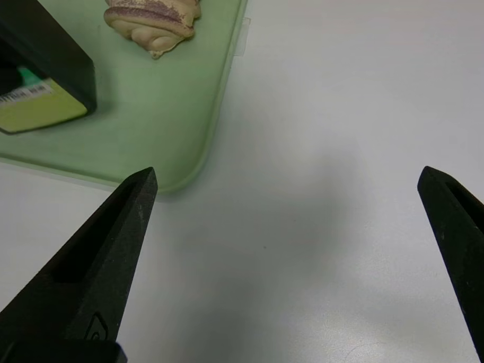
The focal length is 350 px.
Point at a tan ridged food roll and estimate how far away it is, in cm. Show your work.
Position in the image: (154, 21)
Edges: (115, 29), (193, 29)
Size in pixels = 193 - 115 = 78 px
Physical size: about 5.1 cm
Distance from the camera = focal length * physical size / size in pixels = 350 * 5.1 / 78 = 22.9 cm
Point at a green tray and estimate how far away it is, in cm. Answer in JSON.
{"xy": [149, 129], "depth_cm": 23.7}
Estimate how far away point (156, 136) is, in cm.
23.6
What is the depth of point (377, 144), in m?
0.224
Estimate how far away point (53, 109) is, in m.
0.202
